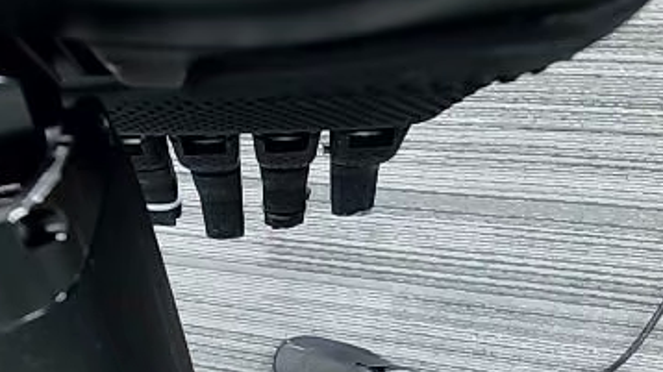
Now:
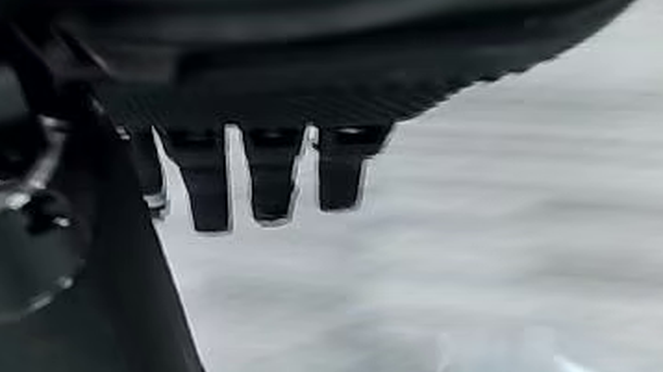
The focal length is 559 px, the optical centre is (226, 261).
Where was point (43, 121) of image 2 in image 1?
on the gripper
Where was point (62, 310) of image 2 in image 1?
on the gripper
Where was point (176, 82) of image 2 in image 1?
on the gripper
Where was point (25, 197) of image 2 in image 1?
moved
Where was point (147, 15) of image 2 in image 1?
on the gripper
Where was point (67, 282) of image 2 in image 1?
on the gripper
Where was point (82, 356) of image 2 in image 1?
on the gripper
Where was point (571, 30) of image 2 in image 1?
on the gripper
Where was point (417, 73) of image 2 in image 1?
on the gripper
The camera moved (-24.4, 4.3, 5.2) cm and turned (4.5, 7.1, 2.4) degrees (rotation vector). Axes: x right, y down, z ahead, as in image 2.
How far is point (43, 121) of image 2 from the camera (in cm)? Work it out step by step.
Same point in image 1: it moves with the camera, so can't triangulate
Estimated depth ≈ 6.0 cm
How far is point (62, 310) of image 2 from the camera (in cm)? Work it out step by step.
Same point in image 1: it moves with the camera, so can't triangulate
Estimated depth ≈ 6.3 cm
